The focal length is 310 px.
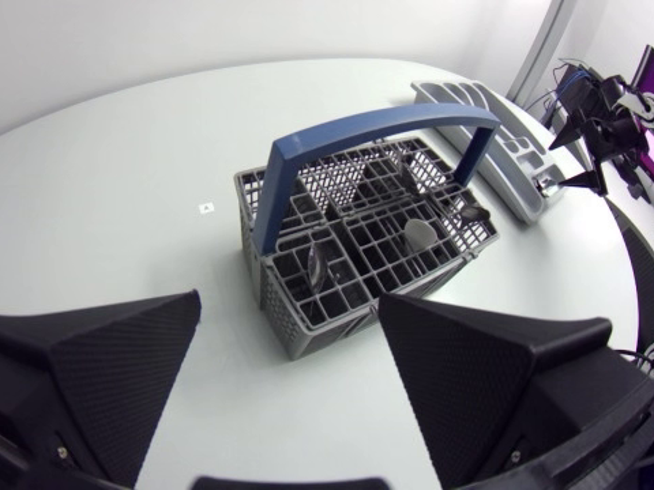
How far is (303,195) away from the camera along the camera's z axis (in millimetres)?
247

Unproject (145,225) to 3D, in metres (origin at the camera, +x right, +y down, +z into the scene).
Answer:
(-0.223, -0.022, 0.332)

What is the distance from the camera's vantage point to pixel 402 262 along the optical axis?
0.233 metres

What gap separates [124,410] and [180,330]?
0.040 m

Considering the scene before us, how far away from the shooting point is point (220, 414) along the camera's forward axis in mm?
247

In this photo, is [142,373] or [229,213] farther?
[229,213]

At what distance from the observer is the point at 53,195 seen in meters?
0.317

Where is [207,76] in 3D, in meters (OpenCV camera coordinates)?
(-0.237, -0.343, 0.527)

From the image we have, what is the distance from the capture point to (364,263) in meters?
0.228

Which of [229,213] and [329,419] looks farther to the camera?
[229,213]

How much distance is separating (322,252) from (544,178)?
63.4 cm

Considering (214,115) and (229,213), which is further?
(214,115)

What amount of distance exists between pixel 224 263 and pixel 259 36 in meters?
0.522

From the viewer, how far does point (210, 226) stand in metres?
0.352

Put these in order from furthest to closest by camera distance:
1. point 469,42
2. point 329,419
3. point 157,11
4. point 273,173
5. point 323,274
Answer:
point 469,42, point 157,11, point 329,419, point 323,274, point 273,173

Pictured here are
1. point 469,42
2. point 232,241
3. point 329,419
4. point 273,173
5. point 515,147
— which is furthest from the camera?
point 469,42

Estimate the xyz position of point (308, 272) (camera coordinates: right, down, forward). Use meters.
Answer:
(-0.012, 0.019, 0.208)

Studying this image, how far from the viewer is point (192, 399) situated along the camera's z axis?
0.248 metres

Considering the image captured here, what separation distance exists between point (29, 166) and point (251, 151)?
0.406 meters

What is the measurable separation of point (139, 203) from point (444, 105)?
36.6 cm

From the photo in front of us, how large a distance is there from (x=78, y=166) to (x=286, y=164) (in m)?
0.424

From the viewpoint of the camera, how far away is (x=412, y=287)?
8.79 inches

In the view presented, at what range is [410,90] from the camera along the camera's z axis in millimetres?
644
